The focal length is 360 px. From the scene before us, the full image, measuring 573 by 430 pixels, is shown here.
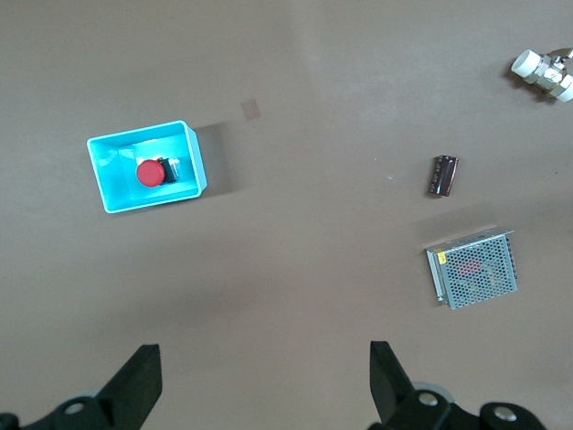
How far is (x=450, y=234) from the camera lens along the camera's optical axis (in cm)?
58.1

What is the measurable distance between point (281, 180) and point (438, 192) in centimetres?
24.8

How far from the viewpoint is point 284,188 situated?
573mm

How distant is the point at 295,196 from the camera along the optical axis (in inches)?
22.64

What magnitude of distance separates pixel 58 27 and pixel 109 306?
0.450 meters

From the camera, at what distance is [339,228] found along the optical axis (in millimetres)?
582

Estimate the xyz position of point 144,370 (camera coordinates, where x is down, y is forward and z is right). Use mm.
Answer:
(59, 134, -54)

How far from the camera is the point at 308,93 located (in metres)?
0.549

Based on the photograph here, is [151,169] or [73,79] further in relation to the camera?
[73,79]

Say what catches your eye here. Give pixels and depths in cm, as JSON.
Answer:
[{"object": "button", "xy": [149, 173], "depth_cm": 49.4}]

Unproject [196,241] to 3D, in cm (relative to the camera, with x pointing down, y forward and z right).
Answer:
(4.3, 58.9, -15.0)

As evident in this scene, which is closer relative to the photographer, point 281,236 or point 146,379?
point 146,379

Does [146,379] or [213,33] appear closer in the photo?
[146,379]

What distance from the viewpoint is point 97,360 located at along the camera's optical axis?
625mm

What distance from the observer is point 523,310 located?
0.600 metres

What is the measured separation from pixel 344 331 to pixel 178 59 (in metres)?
0.519

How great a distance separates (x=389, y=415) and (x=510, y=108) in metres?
0.589

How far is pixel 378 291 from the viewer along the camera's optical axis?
1.963 ft
